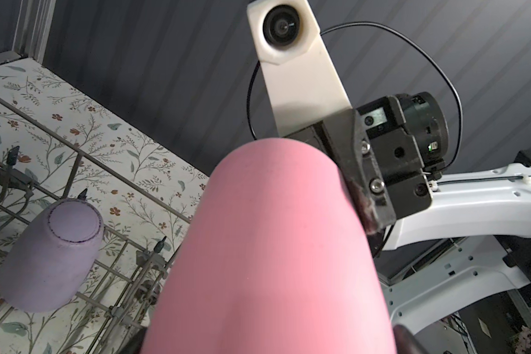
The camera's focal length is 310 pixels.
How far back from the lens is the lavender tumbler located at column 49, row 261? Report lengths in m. About 0.284 meters.
